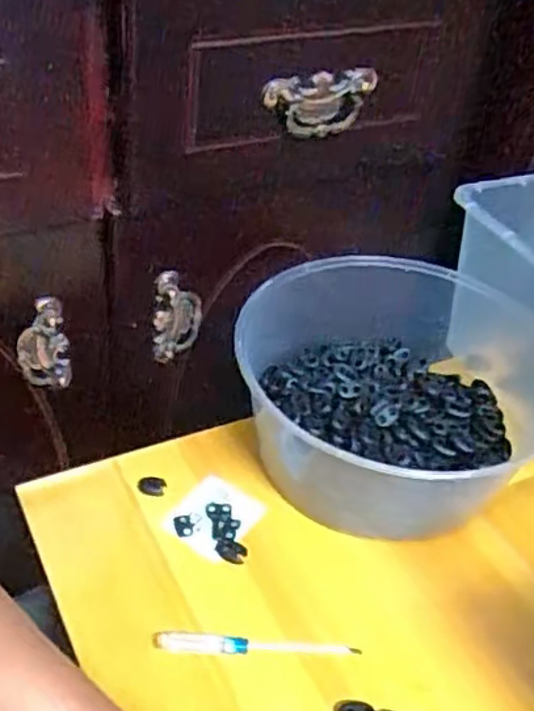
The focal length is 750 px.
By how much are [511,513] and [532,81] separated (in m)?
0.34

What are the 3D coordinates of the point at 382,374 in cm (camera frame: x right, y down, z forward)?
(9.1, 1.6, 60.1)

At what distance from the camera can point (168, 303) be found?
0.62 metres

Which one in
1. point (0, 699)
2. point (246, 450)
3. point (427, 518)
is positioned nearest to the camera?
point (0, 699)

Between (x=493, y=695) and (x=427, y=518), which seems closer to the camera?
(x=493, y=695)

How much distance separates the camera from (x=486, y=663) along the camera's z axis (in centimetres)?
45.9

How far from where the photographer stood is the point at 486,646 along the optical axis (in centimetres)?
46.6

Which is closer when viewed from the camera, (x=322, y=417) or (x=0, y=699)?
(x=0, y=699)

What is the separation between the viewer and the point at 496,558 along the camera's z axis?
0.51 meters

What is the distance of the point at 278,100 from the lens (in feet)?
1.75

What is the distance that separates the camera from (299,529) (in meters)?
0.52

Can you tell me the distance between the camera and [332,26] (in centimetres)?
53.0

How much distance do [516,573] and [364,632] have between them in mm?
117

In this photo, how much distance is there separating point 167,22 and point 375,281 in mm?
249

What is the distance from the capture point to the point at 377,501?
51.3 centimetres

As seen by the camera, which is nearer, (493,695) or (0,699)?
(0,699)

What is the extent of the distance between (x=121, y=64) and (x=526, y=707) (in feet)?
1.55

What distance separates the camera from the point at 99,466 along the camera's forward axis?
1.762 ft

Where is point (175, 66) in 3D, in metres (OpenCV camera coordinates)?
(-0.061, -0.191, 0.508)

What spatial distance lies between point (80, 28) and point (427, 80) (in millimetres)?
269

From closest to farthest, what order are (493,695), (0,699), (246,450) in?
(0,699) → (493,695) → (246,450)

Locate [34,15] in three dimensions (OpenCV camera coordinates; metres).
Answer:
(-0.135, -0.197, 0.442)

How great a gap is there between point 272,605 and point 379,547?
92 mm
